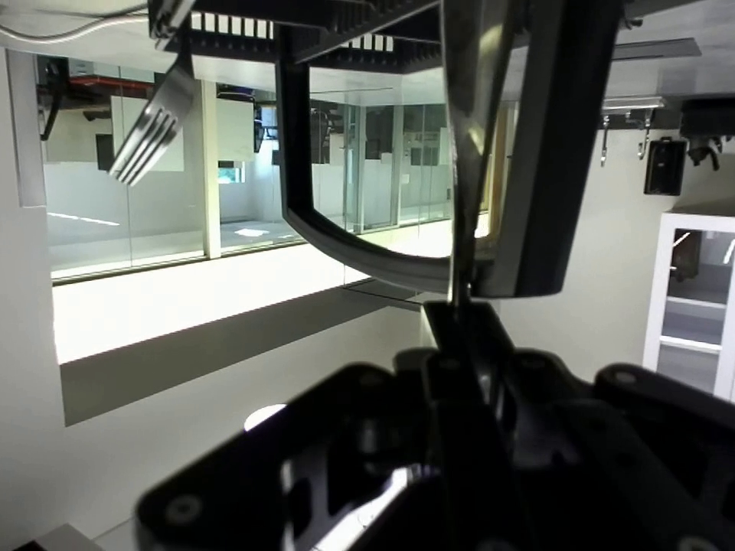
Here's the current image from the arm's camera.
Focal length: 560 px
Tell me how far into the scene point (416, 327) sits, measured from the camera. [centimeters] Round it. 419
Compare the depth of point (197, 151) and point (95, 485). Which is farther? point (197, 151)
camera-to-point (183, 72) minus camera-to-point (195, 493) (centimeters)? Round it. 16
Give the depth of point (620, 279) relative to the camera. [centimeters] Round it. 308
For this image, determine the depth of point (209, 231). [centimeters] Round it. 474
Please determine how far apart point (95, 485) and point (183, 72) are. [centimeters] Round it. 245
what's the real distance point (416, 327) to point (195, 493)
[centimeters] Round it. 413
